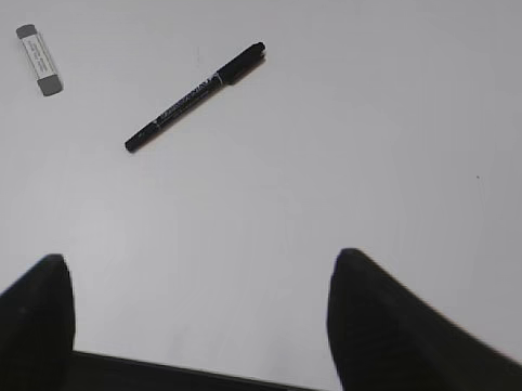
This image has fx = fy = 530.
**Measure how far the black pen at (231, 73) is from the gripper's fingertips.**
0.303 m

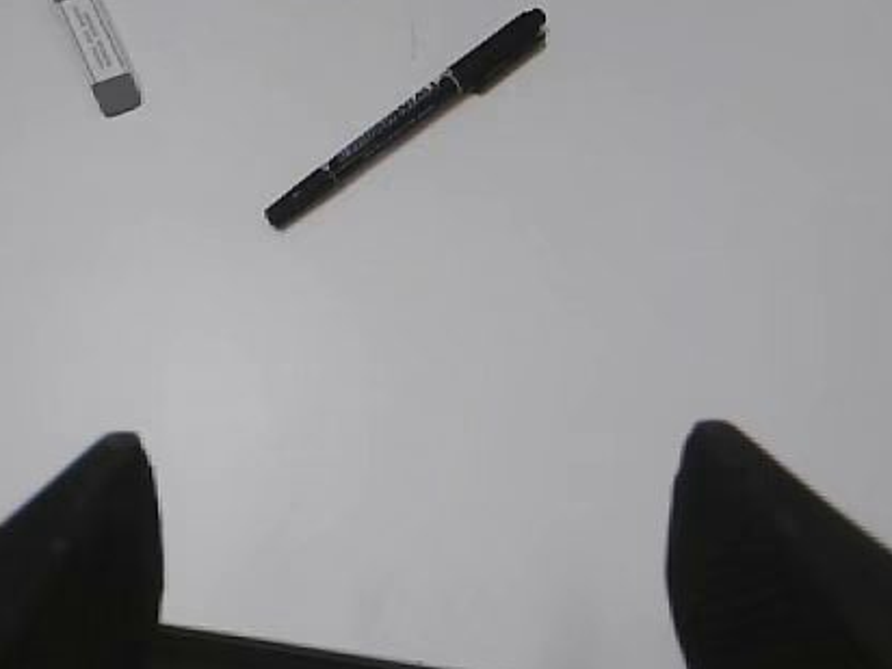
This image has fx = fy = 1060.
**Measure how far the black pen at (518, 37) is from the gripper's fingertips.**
0.315 m

